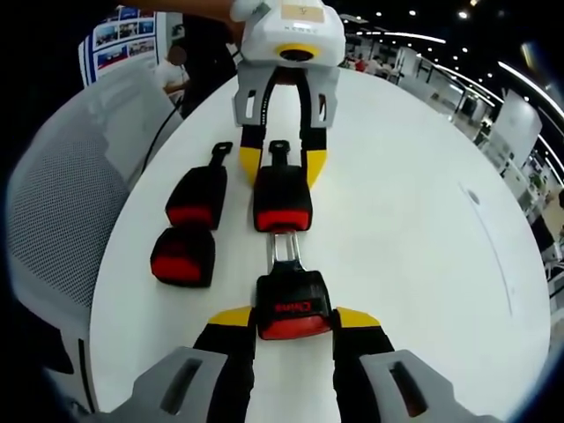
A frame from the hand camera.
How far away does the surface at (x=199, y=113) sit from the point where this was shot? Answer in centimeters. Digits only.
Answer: 35.0
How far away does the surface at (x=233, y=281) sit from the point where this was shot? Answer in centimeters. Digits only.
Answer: 14.4
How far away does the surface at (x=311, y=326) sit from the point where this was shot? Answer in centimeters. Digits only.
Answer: 10.4
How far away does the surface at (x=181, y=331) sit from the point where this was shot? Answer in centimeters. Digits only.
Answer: 11.2
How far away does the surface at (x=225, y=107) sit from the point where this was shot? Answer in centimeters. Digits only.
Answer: 36.5
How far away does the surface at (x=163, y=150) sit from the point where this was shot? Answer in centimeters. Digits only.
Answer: 25.7
